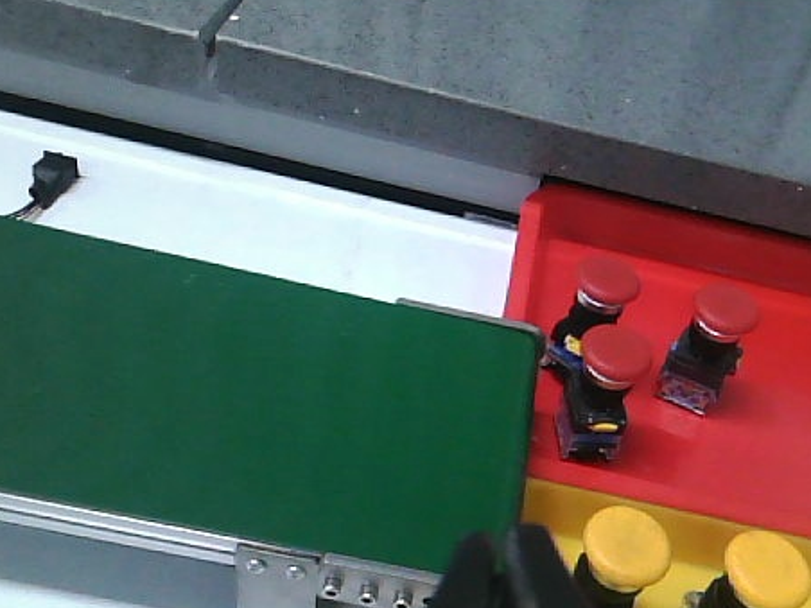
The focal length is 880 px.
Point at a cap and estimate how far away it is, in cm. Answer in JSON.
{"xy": [623, 538], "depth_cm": 37.3}
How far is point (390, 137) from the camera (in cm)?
58.2
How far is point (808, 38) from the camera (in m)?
0.726
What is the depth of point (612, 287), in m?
0.483
